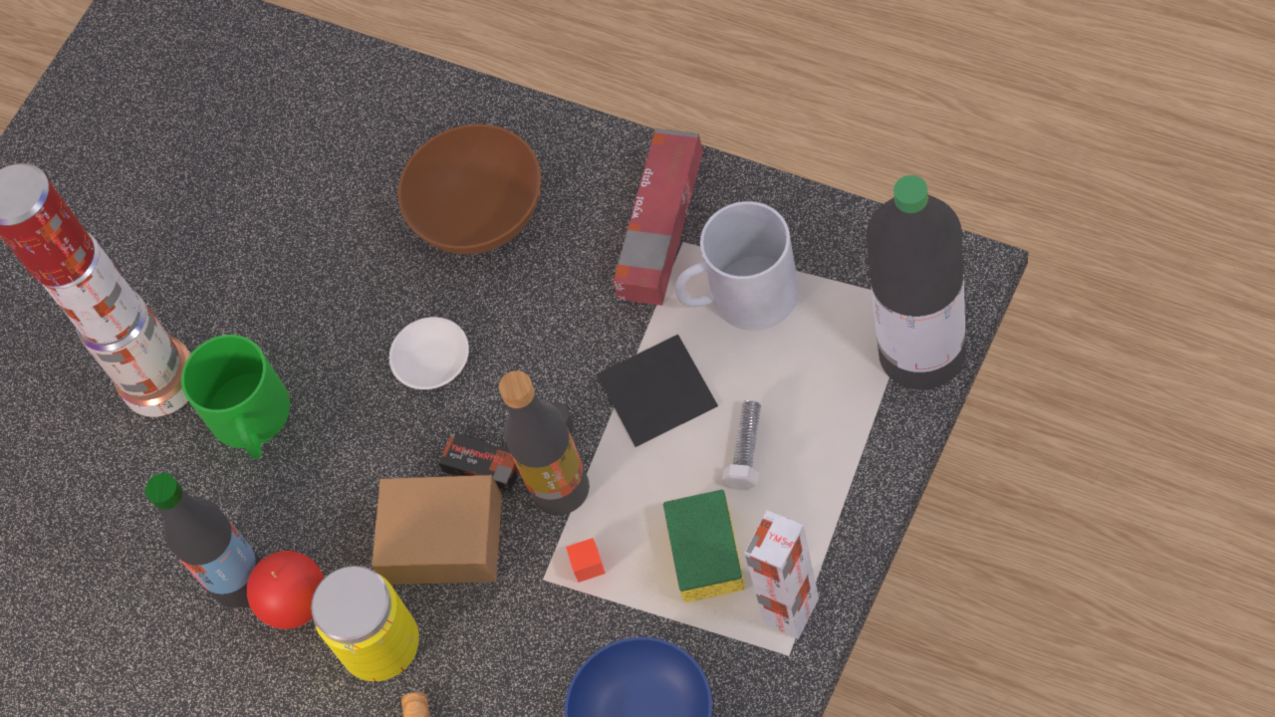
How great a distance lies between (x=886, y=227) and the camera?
195.3cm

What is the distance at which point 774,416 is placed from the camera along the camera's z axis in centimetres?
217.8

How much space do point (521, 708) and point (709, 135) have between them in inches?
53.08

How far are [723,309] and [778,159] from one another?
1.012 metres

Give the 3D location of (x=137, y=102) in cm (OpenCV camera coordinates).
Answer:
(-57.5, -29.5, 248.5)

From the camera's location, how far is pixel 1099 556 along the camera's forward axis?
2.831 metres

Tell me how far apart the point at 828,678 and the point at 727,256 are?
464 millimetres

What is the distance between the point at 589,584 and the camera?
2.124 m

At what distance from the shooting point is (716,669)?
2064mm

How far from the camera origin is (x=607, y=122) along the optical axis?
93.47 inches

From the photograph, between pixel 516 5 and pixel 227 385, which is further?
pixel 516 5

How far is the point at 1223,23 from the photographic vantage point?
3182 millimetres

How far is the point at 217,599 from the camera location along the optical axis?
2161 millimetres

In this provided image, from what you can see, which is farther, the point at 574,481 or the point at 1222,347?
the point at 1222,347

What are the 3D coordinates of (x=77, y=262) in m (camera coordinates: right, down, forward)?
(-0.529, -0.091, 2.038)

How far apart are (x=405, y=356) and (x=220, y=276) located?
9.68 inches

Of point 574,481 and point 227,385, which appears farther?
point 227,385

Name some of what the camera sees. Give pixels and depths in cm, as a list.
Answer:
- box (437, 530): 212.0 cm
- cube (585, 560): 210.5 cm
